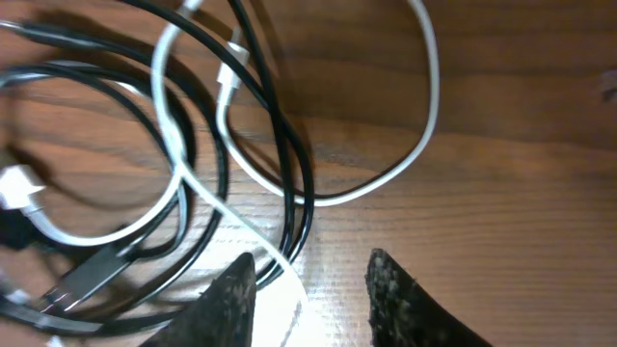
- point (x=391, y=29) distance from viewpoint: 0.136m
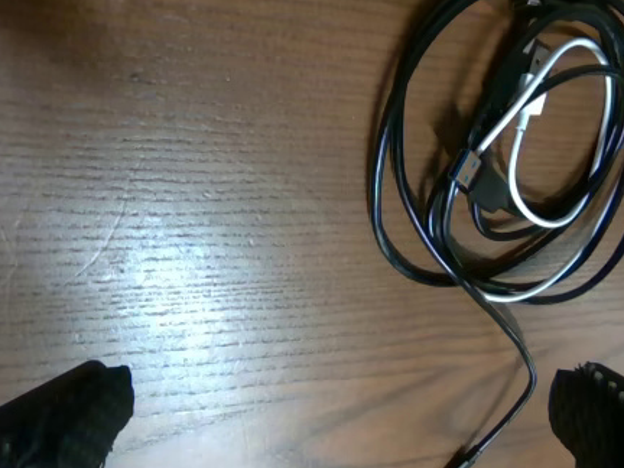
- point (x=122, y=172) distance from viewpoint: 0.156m
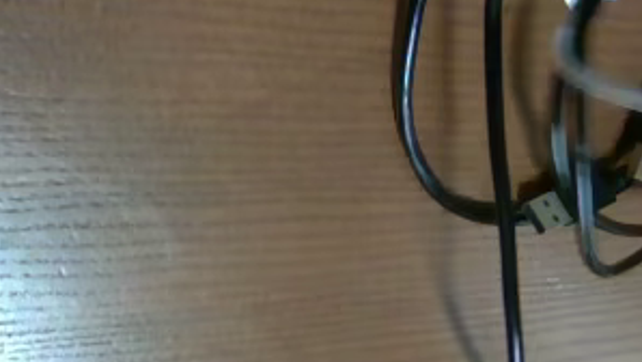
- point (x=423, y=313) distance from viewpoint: 0.253m
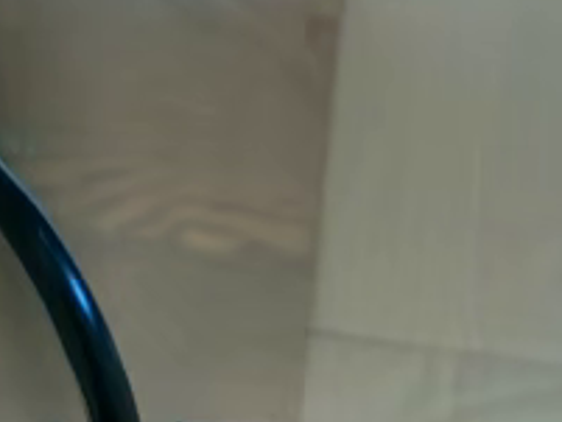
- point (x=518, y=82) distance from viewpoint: 0.935m
